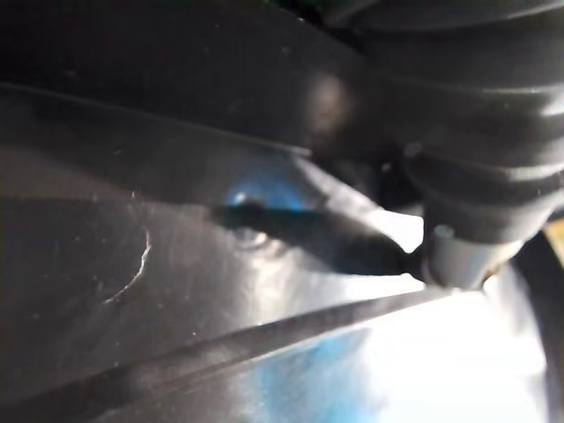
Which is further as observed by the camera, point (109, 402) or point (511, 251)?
point (511, 251)

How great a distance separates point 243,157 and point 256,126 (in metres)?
0.011

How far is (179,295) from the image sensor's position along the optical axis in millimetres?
64

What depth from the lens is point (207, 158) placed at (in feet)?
0.262

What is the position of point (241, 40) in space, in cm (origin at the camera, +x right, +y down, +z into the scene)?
(-1.2, -4.3, 6.4)

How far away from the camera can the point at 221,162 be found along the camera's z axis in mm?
82

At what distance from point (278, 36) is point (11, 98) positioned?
0.211 feet

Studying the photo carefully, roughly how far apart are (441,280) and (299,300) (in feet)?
0.165

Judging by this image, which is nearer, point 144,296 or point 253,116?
point 144,296

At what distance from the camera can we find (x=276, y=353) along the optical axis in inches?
2.79

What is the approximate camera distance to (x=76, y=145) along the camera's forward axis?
0.062 m

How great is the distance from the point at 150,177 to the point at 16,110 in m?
0.031

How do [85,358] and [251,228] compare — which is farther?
[251,228]

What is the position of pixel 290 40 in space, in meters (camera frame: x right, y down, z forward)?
(0.000, -0.043, 0.064)

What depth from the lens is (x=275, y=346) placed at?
0.233ft

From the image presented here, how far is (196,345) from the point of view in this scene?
62mm

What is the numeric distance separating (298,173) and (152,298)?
61 millimetres

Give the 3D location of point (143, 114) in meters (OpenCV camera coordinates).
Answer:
(-0.040, -0.029, 0.073)

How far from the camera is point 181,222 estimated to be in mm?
69

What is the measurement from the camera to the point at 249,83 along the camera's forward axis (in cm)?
7.5
